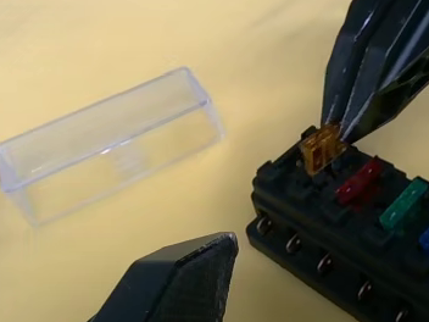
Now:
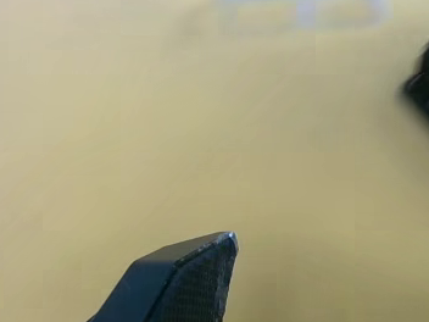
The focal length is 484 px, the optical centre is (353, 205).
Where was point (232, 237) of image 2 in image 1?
on the gripper
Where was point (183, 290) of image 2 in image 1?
on the gripper
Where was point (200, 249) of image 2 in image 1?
on the gripper
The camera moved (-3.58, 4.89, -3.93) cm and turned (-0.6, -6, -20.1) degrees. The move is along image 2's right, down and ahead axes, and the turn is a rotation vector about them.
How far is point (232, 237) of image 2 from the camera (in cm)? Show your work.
Same point in image 1: it moves with the camera, so can't triangulate
Estimated depth ≈ 10.1 cm
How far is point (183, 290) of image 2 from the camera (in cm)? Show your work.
Same point in image 1: it moves with the camera, so can't triangulate
Estimated depth ≈ 7.4 cm
